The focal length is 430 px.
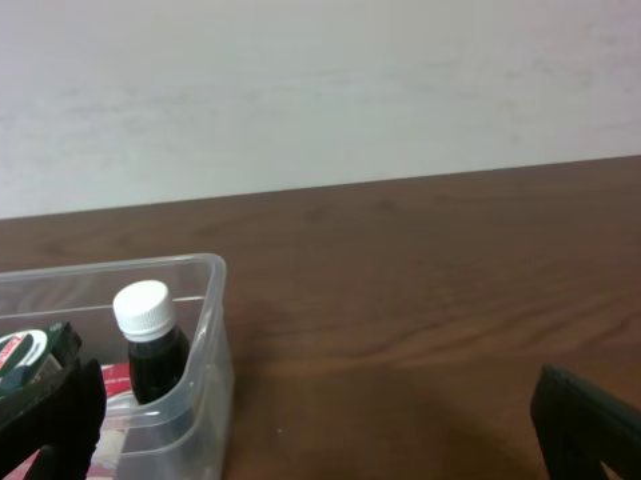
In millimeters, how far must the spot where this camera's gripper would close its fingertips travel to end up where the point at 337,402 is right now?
220

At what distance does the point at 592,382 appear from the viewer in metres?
0.294

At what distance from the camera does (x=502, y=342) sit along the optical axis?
333 mm

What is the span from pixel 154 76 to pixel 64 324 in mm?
353

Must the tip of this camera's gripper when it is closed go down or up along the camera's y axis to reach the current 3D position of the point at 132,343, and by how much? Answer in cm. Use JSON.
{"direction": "down", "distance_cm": 2.0}

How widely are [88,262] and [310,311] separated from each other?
28.1 cm

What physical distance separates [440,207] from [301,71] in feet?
0.794

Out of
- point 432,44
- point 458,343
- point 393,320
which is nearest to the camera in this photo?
point 458,343

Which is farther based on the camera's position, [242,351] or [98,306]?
[242,351]

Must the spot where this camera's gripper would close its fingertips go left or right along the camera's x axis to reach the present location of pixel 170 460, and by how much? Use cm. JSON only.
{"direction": "left", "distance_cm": 7.3}

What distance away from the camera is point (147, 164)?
1.948 ft

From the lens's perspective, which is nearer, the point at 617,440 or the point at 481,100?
the point at 617,440

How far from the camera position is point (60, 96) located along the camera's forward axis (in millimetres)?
542

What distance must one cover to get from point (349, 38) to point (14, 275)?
16.96 inches

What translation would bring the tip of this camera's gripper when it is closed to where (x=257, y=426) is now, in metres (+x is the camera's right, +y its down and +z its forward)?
(-0.042, 0.090, 0.193)

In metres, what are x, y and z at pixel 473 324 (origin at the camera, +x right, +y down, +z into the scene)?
(0.125, 0.069, 0.354)

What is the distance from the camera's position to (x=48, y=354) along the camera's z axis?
0.917 ft

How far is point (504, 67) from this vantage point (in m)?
0.549

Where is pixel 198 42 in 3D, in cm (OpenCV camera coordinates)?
(-14.7, -23.9, 51.7)

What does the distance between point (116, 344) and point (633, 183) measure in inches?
23.99

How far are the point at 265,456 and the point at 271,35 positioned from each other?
45.6 centimetres

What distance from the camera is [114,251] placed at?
1.671 ft

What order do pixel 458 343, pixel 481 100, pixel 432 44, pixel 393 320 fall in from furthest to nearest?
1. pixel 481 100
2. pixel 432 44
3. pixel 393 320
4. pixel 458 343

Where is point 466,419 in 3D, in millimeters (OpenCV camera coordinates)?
(94, 116, 279)

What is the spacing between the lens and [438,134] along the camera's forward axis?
0.590m

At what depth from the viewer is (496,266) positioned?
0.421 meters

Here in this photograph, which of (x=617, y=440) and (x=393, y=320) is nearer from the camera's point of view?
(x=617, y=440)
